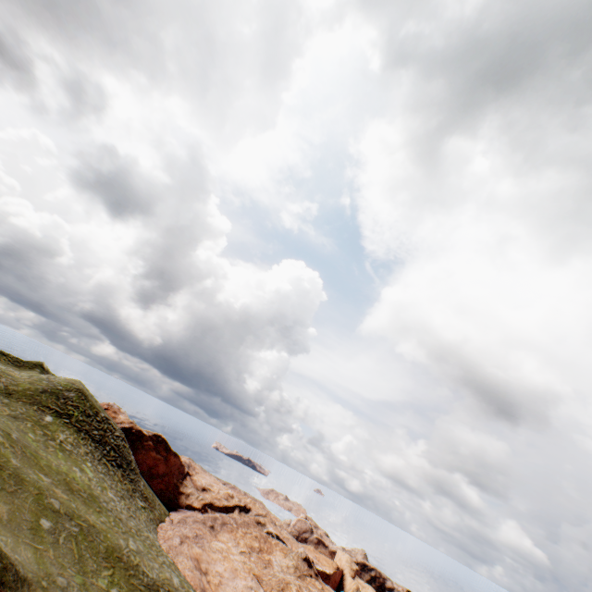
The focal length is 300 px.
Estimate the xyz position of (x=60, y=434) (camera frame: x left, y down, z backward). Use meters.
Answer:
(26.92, 15.81, -33.84)

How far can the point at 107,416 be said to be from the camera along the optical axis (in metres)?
45.1

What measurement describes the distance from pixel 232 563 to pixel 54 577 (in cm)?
3091

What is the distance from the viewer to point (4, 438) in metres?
21.9

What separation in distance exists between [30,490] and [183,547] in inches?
859

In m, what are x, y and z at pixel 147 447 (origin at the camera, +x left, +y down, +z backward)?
(26.93, 27.43, -53.69)

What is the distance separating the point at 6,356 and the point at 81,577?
55379mm

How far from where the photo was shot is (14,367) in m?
52.6

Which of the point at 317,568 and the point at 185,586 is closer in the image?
the point at 185,586

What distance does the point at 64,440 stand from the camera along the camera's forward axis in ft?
110

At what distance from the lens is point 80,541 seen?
1959 cm

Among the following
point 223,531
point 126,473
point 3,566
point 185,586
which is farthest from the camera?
point 223,531

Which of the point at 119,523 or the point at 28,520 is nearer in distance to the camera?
the point at 28,520

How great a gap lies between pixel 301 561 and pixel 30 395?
50.4m

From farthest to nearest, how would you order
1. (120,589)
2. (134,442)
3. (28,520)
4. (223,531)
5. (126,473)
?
(134,442)
(223,531)
(126,473)
(120,589)
(28,520)

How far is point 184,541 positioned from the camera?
115 feet

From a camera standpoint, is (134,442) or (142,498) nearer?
(142,498)

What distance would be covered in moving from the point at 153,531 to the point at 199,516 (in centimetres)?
1571

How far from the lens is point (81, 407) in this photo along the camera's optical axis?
39719 millimetres

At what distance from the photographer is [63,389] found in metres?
40.1

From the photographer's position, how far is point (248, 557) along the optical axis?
149 ft

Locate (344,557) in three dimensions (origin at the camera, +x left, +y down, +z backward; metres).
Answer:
(-12.58, 67.70, -76.69)

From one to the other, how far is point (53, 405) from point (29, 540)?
26062 millimetres
